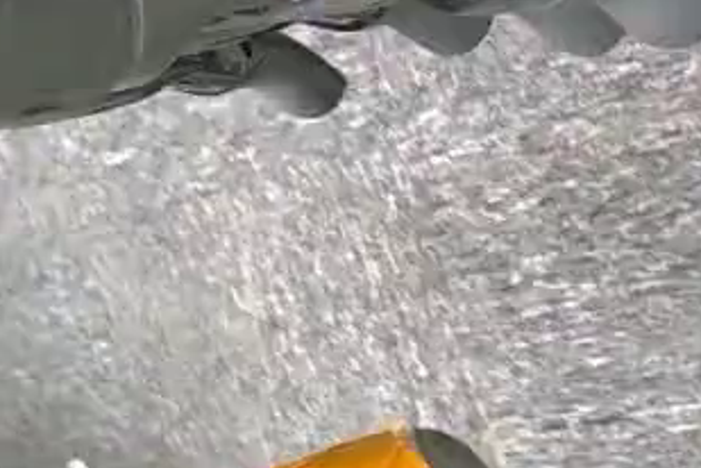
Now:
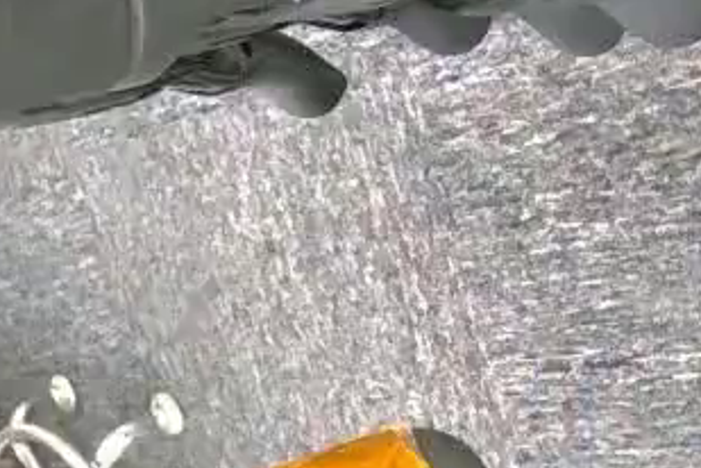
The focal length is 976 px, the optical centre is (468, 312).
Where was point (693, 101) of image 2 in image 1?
[665, 161]
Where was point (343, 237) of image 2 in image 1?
[342, 309]
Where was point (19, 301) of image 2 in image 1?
[36, 388]
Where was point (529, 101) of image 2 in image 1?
[512, 169]
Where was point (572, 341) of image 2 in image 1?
[568, 400]
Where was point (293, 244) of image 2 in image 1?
[296, 319]
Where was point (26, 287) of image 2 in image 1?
[42, 374]
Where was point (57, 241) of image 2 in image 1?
[72, 328]
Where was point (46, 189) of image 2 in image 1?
[59, 278]
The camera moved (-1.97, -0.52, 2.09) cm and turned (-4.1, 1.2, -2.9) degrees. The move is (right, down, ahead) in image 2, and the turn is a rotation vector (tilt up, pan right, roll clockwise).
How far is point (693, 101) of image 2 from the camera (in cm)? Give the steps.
Match in image 1: (665, 161)
Lens distortion: small
Corrected for the turn = (665, 161) rotated by (4.1, -1.2, 2.9) degrees = (656, 99)
Disparity in x = 656 - 693 = -37 px
Pixels from centre = 656 - 468 = 188 px
Depth = (focal length · move right - pixels from centre · move ahead) / disparity = (976 · (-1.97) - 188 · 2.09) / (-37) = (-1922.72 - 392.92) / (-37) = -2315.64 / (-37) = 62.6 cm
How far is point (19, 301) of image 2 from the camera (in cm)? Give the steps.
Match in image 1: (36, 388)
Lens distortion: small
Corrected for the turn = (36, 388) rotated by (4.1, -1.2, 2.9) degrees = (11, 296)
Disparity in x = 11 - 19 = -8 px, too small to triangulate
Depth ≈ 110.6 cm
